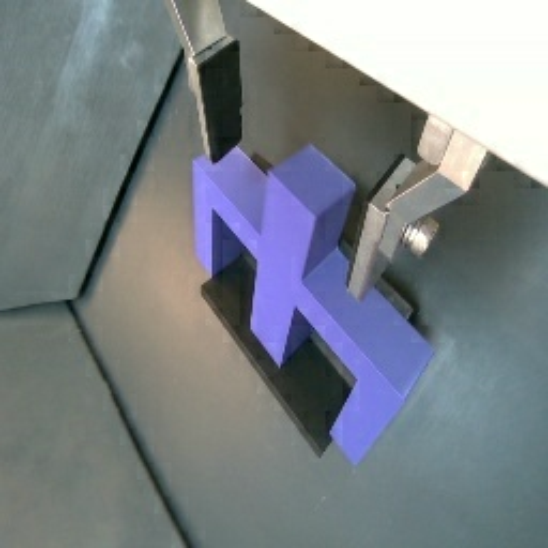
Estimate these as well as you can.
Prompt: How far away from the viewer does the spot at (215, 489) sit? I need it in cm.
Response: roughly 27.6 centimetres

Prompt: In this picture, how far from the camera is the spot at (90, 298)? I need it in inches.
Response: roughly 14.3 inches

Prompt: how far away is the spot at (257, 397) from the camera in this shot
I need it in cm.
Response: roughly 26.1 centimetres

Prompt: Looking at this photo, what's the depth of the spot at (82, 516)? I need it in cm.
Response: roughly 28.1 centimetres

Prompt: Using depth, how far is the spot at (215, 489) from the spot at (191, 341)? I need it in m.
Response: roughly 0.094 metres

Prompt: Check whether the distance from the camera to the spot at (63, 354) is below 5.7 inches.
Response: no

